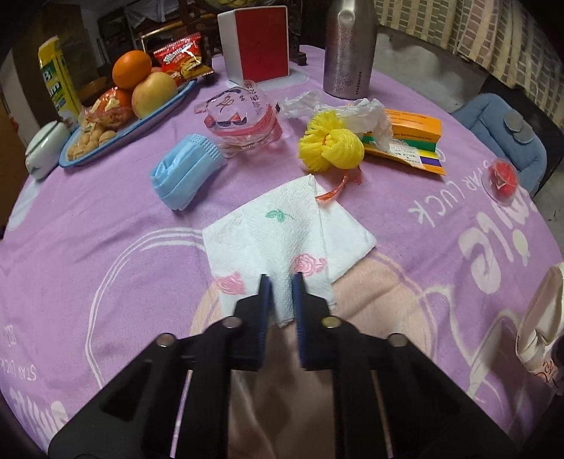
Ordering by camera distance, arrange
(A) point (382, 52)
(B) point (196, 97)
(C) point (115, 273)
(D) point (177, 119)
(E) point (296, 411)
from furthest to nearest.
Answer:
(A) point (382, 52) > (B) point (196, 97) > (D) point (177, 119) > (C) point (115, 273) > (E) point (296, 411)

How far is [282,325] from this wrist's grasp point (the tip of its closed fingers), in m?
0.026

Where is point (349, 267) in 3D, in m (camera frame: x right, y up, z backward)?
(0.043, -0.026, -0.133)

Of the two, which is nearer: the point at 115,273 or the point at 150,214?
the point at 115,273

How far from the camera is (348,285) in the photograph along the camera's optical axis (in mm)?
128

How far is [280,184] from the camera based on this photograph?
177mm

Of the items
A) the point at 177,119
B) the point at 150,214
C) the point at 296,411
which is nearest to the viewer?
the point at 296,411

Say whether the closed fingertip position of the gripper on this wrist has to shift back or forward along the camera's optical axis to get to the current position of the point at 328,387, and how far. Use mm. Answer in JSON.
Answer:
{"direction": "back", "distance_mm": 36}

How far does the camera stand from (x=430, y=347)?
0.328 ft

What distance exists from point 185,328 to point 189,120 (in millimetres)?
260

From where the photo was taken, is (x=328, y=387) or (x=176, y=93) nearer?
(x=328, y=387)

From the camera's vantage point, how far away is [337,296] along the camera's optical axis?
12.5 cm

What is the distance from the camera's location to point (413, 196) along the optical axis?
0.547ft

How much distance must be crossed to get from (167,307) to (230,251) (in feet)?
0.194

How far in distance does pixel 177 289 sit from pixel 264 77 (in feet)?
1.179

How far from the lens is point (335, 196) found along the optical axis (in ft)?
0.546

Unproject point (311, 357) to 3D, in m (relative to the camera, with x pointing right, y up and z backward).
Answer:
(0.010, -0.044, -0.064)

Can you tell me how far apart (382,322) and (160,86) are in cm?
38.5

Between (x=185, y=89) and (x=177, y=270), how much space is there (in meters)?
0.301

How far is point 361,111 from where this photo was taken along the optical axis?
14.9 cm

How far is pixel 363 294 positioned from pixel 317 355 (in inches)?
2.79

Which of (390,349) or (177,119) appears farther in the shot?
(177,119)

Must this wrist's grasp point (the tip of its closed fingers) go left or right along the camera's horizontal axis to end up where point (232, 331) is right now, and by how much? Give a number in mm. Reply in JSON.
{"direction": "left", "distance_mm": 19}

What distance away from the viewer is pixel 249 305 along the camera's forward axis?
0.307 ft

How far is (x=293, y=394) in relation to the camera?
94mm

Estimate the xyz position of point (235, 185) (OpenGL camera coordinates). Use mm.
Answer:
(-40, 34, -179)

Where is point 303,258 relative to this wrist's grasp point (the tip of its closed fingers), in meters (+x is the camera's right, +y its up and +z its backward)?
(0.013, 0.015, -0.006)
